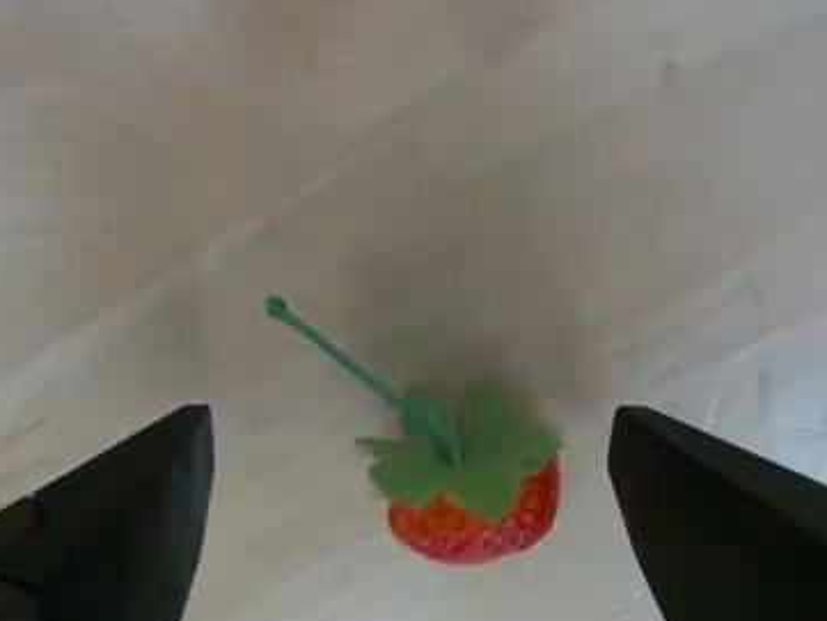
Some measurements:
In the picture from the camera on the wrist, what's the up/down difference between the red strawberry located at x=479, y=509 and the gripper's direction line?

Down: 0.8 centimeters

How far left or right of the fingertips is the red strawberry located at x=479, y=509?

Right: 1.2 centimeters

